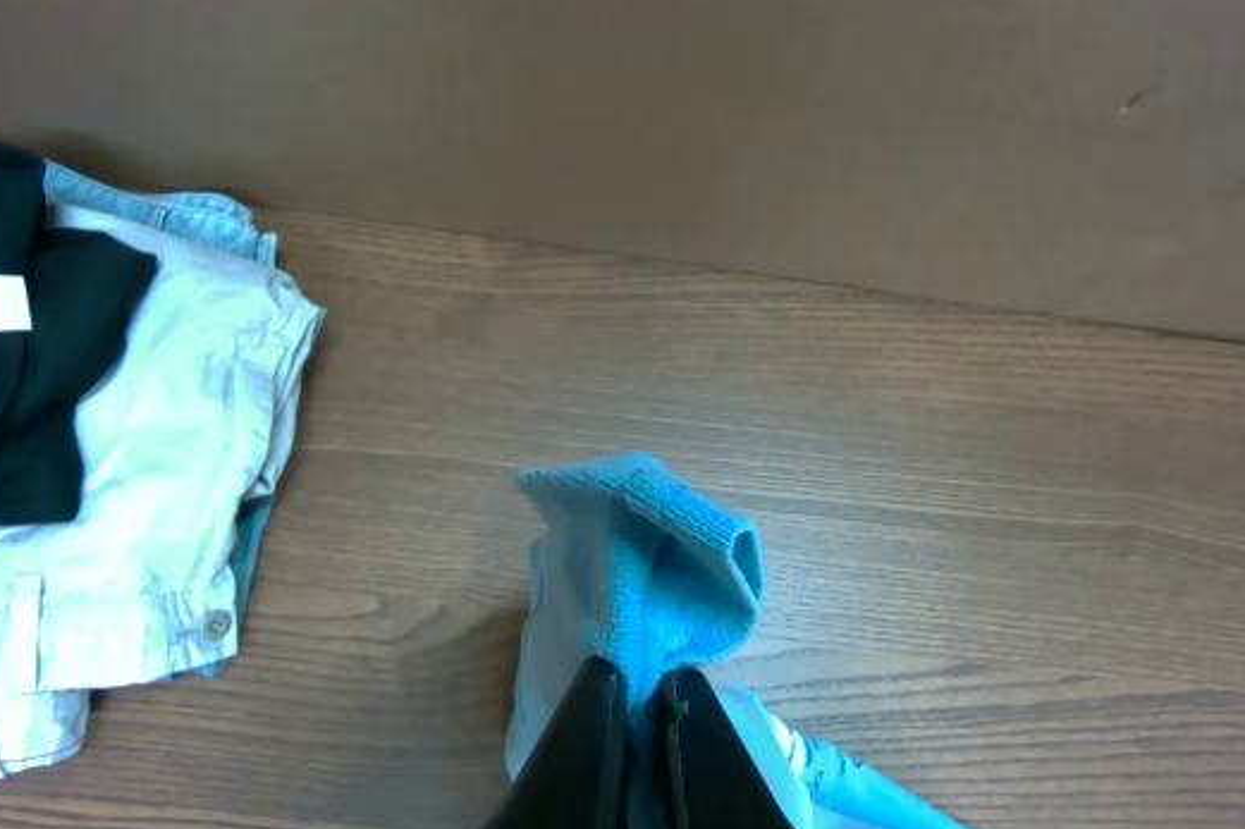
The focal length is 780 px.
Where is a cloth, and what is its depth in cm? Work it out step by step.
Pixel: (82, 605)
Edges: (20, 769), (212, 251)
Apparent span = sqrt((212 - 20)**2 + (769 - 251)**2) = 552 px
Real span ~ 27.5 cm
Distance from the camera = focal length * real span / apparent span = 780 * 27.5 / 552 = 38.9 cm
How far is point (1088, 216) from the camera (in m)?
0.448
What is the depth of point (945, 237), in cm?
48.6
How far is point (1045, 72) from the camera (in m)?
0.346
